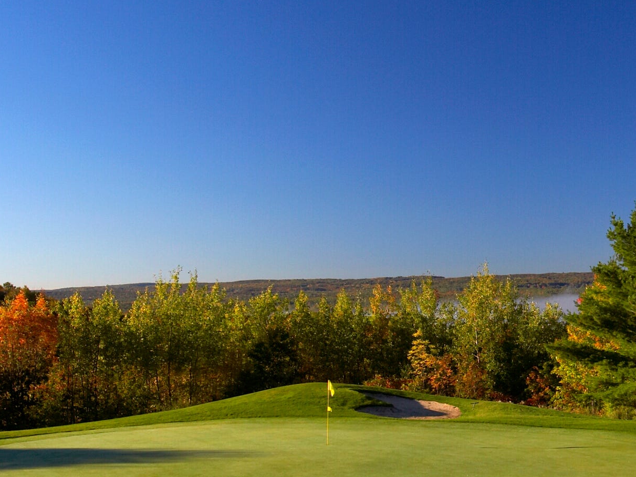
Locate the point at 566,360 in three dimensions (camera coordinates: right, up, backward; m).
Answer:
(12.89, -6.33, -34.70)

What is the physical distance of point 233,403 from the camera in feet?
71.6

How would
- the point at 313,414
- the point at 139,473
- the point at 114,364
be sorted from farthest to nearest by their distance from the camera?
1. the point at 114,364
2. the point at 313,414
3. the point at 139,473

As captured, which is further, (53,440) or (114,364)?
(114,364)

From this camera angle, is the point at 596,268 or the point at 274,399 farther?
the point at 596,268

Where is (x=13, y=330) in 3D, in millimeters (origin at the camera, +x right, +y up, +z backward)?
(-20986, -6996, -57662)

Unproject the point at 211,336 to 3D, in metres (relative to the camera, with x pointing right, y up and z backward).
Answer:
(-6.27, -6.46, -47.75)

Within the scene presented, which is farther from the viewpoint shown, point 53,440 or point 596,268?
point 596,268

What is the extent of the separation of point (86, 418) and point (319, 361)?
1547 cm

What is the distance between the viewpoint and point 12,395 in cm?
4398

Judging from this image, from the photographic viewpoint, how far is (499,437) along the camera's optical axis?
1399 centimetres

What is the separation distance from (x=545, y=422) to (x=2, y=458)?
11.1 metres

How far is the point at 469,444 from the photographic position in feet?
43.4

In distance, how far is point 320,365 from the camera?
2031 inches

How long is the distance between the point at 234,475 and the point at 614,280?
88.7 feet

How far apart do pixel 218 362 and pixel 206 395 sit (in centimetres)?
236

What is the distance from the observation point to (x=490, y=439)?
1371cm

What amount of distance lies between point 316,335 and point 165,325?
10.7m

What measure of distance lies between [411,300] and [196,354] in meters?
21.2

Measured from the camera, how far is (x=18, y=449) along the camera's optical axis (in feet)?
49.9

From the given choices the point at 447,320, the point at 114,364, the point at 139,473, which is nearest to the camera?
the point at 139,473

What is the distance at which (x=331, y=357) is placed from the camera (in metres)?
51.8

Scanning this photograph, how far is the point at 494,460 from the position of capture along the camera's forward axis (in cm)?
1159
